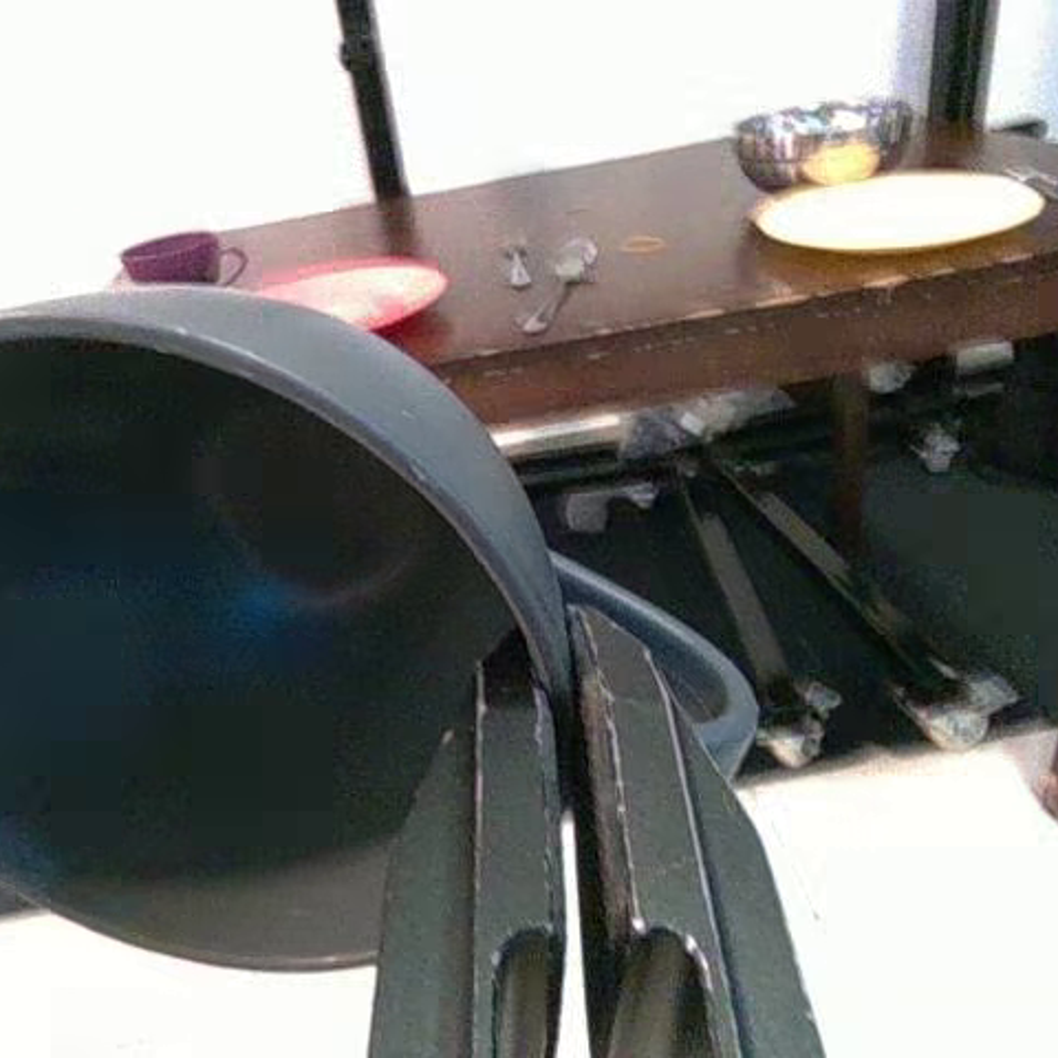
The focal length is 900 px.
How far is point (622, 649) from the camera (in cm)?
8.8
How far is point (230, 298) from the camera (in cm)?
8.5
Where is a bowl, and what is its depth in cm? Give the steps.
Position in the image: (829, 142)
Edges: (737, 152), (906, 135)
Apparent size = √((906 − 737)² + (152 − 135)²) = 170 px
True size ≈ 14.0 cm
Depth = focal length × true size / apparent size = 900 × 14.0 / 170 = 74.1 cm
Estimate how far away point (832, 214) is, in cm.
72.6
